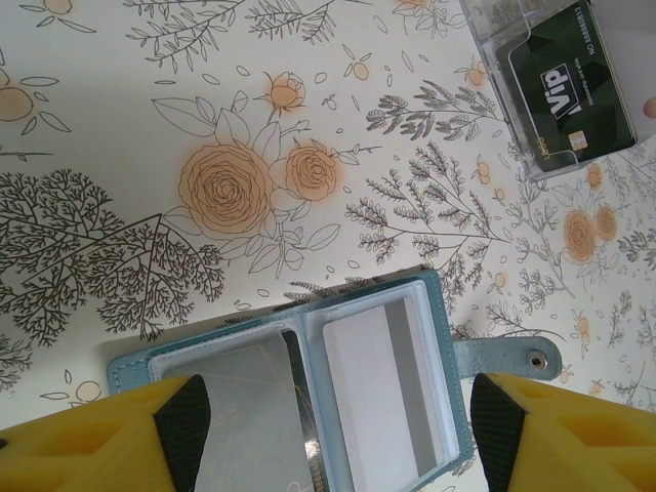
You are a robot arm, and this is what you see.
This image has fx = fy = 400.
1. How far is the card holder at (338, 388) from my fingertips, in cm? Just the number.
8.6
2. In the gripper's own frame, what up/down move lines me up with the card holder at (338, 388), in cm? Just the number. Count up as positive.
-6.1
